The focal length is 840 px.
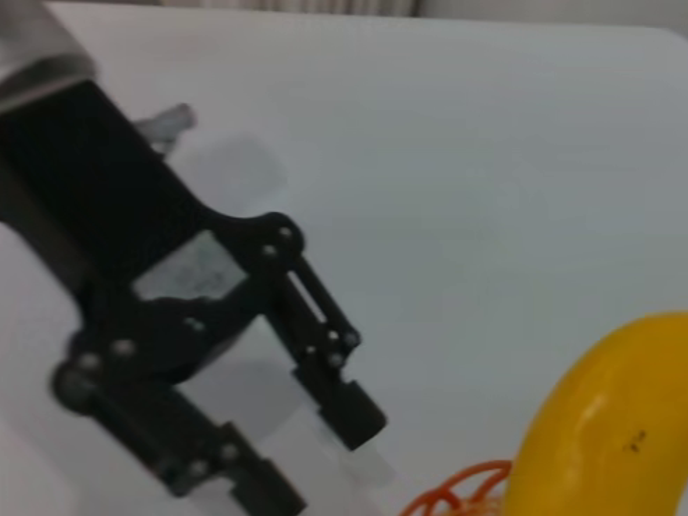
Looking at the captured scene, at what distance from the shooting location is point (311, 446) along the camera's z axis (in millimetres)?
331

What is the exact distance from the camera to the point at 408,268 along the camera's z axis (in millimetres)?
408

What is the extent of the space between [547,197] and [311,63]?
0.167m

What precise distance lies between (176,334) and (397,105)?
1.002ft

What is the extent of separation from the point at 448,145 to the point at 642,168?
11.6cm

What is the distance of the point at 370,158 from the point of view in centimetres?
46.3

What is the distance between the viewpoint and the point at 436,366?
0.368 metres

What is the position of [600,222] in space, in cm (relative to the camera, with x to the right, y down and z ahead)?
(13.8, -1.9, 45.1)

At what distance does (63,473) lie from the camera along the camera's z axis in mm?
311

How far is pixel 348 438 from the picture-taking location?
0.283 meters

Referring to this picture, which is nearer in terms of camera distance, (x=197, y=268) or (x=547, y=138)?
(x=197, y=268)

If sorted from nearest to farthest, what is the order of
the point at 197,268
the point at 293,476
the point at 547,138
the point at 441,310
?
the point at 197,268 < the point at 293,476 < the point at 441,310 < the point at 547,138

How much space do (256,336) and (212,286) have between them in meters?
0.130

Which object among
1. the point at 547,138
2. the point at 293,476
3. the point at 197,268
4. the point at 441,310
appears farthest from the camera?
the point at 547,138

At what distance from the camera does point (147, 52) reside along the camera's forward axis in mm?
503

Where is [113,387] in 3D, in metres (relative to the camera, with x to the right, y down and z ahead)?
(-0.057, 0.032, 0.215)

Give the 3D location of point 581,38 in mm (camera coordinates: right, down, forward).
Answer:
(165, -153, 588)

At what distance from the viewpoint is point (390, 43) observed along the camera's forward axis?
0.548 m

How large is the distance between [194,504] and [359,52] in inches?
12.68

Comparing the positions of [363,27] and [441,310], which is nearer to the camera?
[441,310]

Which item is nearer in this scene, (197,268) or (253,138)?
(197,268)

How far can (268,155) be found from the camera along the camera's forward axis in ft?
1.485

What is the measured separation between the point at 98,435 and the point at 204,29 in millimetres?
291
